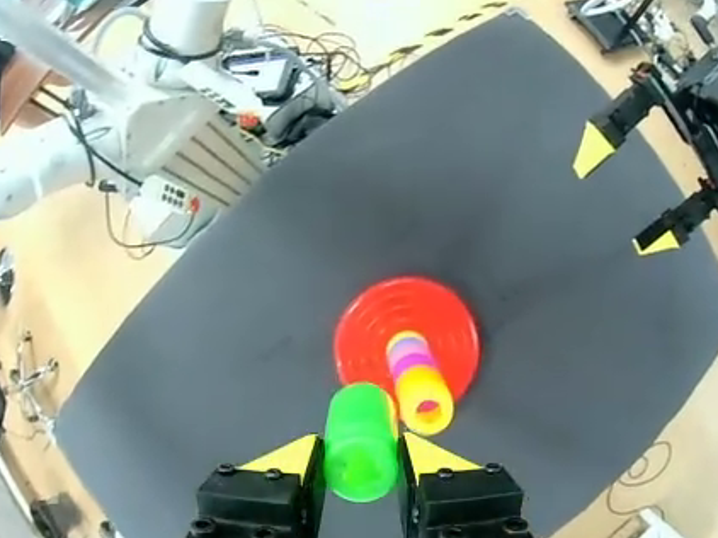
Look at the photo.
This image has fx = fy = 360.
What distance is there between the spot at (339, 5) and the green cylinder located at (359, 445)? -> 171.3 cm
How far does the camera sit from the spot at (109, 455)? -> 48.0 cm
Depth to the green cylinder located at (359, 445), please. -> 10.0 cm
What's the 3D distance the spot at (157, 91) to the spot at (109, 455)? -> 62.5 cm
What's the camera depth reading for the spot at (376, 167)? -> 44.5 cm
